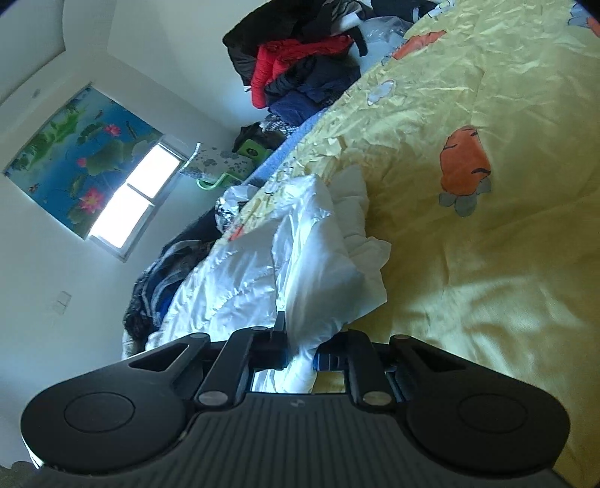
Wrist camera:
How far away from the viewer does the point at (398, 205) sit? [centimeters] The image puts the point at (398, 205) at a depth of 22.5 cm.
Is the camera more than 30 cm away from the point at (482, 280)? no
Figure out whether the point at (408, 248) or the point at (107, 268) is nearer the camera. Looking at the point at (107, 268) and the point at (408, 248), what sits nearer the lens is the point at (408, 248).
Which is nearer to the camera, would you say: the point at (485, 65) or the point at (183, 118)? Of the point at (485, 65) and the point at (183, 118), the shallower in depth is the point at (485, 65).
